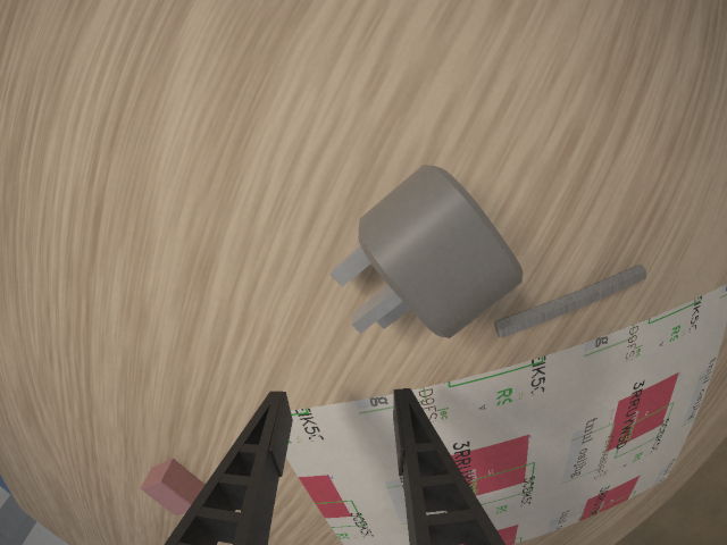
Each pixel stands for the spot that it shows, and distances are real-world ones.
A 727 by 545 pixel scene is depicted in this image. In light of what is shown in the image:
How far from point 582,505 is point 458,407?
0.19 meters

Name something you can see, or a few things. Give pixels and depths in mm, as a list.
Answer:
- block (172, 486): 162 mm
- plug (431, 256): 84 mm

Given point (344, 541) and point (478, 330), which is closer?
point (478, 330)

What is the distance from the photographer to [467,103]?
0.11 meters

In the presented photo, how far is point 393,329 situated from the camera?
14.1 cm

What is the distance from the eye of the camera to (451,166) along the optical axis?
0.389 ft

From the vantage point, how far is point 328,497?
7.21 inches

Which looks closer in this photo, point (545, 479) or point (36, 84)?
point (36, 84)

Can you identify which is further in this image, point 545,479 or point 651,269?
point 545,479

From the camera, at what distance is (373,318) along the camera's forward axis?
10.2 cm

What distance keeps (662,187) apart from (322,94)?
0.15 metres

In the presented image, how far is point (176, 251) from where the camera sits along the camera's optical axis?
0.13m

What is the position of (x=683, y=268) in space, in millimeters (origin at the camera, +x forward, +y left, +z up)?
(129, -169, 2)

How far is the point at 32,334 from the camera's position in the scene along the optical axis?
0.495ft

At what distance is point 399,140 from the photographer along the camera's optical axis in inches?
4.56

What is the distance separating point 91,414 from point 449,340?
0.760 feet

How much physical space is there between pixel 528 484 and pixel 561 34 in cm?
24.8

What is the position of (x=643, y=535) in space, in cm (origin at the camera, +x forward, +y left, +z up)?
(34.8, -50.3, -47.2)
